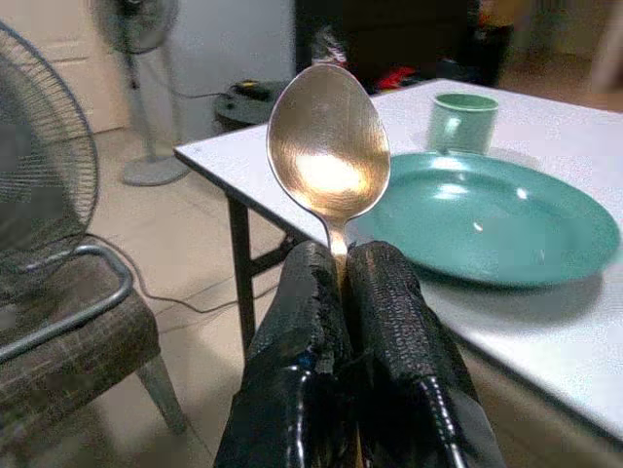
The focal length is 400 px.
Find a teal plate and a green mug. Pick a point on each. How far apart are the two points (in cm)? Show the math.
Teal plate: pixel (496, 220), depth ≈ 37.3 cm
Green mug: pixel (461, 120), depth ≈ 44.7 cm
Difference across the image ≈ 11.6 cm
Depth difference = 44.7 - 37.3 = 7.4 cm
Straight-line distance = √(difference across the image² + depth difference²) = √(11.6² + 7.4²) = 13.8 cm
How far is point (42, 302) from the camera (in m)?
0.67
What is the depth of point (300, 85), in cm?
13.2
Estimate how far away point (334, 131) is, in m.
0.13
